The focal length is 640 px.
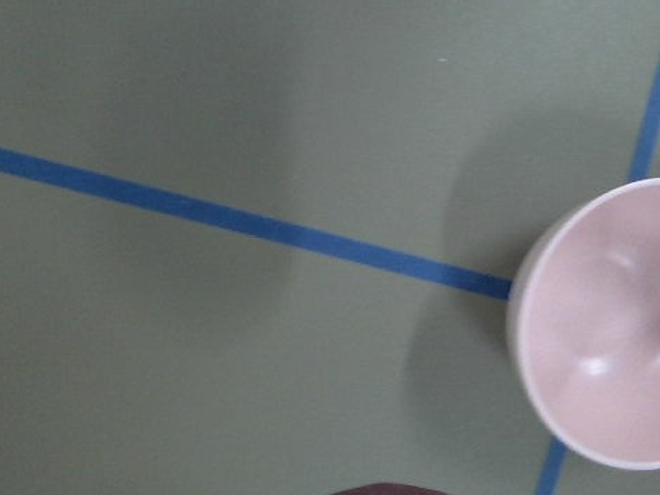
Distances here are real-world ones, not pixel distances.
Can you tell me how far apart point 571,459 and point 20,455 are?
0.272 m

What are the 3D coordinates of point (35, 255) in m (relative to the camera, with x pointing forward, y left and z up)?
(0.297, 0.134, -0.004)

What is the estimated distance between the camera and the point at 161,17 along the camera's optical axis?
29.5 centimetres

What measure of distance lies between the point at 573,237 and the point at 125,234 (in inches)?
8.38

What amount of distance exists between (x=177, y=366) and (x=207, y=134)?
0.110m

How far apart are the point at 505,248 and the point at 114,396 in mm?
201

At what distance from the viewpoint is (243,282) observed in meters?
0.305

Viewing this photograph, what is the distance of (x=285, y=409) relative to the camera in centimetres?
31.1

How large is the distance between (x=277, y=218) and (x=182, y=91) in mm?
72

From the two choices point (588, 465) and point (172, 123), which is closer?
point (172, 123)

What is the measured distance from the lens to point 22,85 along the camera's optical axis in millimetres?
293

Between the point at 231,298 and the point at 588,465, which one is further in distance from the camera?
the point at 588,465

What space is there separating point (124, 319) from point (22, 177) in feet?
0.256

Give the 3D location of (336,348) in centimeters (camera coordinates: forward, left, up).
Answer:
(31.1, -0.3, -4.9)

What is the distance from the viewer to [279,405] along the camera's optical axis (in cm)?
31.1

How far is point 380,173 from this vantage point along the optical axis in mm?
308

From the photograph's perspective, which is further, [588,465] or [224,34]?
[588,465]

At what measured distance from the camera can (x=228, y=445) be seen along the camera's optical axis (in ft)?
1.018

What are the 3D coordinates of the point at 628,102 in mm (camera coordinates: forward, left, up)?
(318, -148, 72)

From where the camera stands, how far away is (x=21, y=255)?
0.973ft

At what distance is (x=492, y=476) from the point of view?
12.76 inches
